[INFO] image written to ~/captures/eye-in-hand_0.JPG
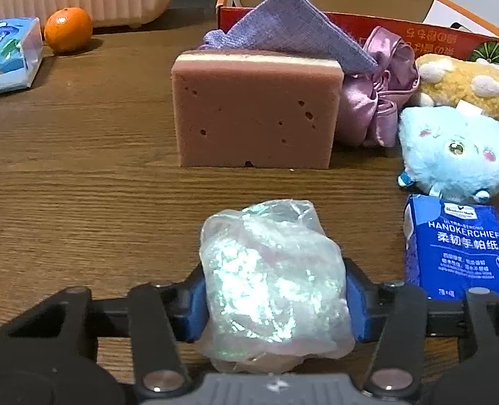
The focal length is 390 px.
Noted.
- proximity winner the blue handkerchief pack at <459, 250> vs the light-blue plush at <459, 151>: the blue handkerchief pack
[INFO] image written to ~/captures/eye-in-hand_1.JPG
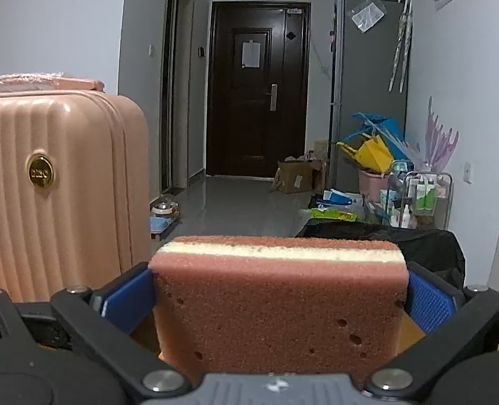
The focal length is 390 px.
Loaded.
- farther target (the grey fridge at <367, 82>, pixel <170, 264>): the grey fridge at <367, 82>
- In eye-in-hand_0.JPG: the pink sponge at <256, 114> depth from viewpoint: 231 mm
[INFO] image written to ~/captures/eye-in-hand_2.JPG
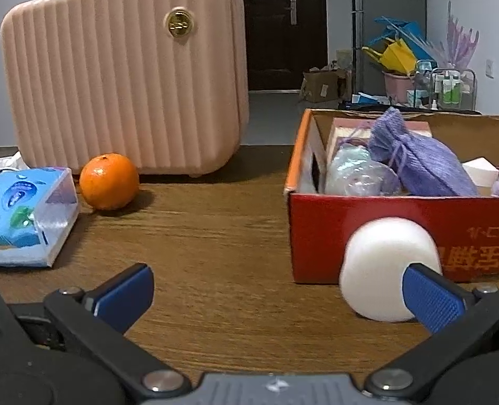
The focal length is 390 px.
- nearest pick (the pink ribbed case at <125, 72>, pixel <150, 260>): pixel <150, 260>
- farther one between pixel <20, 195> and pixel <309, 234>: pixel <20, 195>
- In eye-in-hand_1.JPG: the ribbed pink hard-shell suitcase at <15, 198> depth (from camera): 293 mm
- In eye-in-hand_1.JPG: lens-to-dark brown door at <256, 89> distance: 4491 mm
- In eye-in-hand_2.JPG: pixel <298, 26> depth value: 4280 mm
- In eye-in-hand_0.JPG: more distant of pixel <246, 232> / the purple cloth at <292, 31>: the purple cloth at <292, 31>
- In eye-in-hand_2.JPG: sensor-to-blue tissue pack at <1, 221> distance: 282 mm
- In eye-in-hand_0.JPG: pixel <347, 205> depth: 232 mm
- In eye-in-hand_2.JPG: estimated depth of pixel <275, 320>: 242 mm
